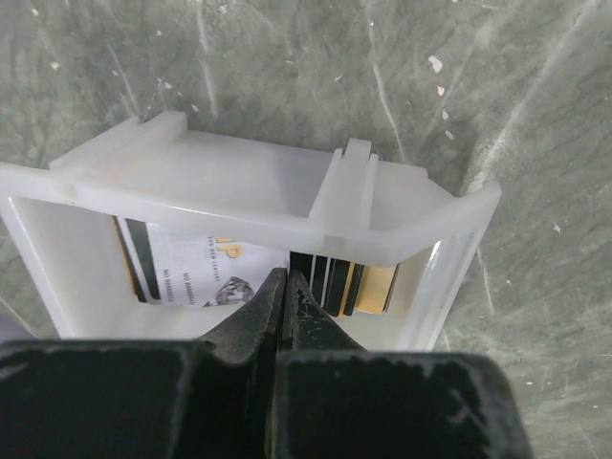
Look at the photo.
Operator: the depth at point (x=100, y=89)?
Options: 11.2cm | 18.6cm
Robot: 18.6cm
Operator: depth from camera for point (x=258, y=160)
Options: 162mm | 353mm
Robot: 162mm
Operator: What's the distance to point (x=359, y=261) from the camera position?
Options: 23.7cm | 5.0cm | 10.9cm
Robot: 10.9cm
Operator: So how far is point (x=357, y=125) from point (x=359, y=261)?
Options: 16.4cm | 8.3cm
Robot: 8.3cm
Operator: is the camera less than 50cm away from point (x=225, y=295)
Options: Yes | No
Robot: Yes
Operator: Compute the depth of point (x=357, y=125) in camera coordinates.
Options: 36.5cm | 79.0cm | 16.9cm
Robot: 16.9cm
